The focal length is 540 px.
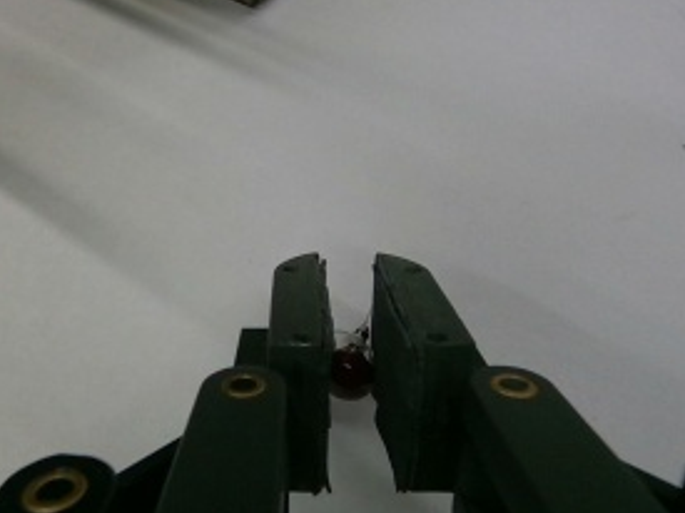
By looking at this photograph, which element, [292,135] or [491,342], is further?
[292,135]

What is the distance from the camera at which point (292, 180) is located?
144 millimetres

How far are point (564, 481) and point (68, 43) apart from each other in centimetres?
18.6

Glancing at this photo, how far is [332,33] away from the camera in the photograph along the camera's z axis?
170 millimetres

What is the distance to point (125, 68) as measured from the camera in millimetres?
165

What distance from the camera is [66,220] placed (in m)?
0.139

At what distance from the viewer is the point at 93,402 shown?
0.380ft

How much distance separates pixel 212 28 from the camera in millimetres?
173

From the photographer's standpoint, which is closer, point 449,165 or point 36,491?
point 36,491

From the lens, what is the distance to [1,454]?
0.111m

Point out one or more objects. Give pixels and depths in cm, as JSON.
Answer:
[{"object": "small red bead", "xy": [347, 372], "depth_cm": 9.1}]

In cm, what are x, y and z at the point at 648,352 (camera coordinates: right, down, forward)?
(6.5, 2.1, 12.1)

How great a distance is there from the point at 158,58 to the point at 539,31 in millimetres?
117

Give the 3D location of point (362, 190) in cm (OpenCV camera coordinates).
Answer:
(0.5, -1.7, 14.2)

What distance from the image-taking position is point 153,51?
168mm

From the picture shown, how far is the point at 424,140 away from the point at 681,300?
7.1 cm

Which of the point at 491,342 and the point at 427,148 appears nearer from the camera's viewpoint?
the point at 491,342
